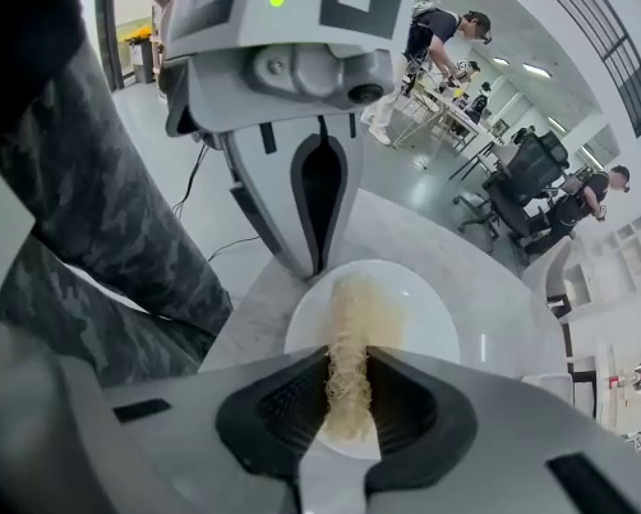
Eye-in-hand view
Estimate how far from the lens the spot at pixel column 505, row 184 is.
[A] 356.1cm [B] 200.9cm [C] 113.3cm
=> [C]
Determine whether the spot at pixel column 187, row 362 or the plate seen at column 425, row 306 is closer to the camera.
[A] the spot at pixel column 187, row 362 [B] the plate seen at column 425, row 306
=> [B]
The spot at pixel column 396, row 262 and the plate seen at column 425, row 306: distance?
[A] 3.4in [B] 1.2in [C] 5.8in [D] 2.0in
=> [D]
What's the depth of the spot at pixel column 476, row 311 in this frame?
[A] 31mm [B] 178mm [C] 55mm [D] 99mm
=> [B]
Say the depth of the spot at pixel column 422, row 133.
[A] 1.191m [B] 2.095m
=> [B]
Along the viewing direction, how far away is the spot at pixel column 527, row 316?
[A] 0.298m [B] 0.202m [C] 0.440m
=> [B]
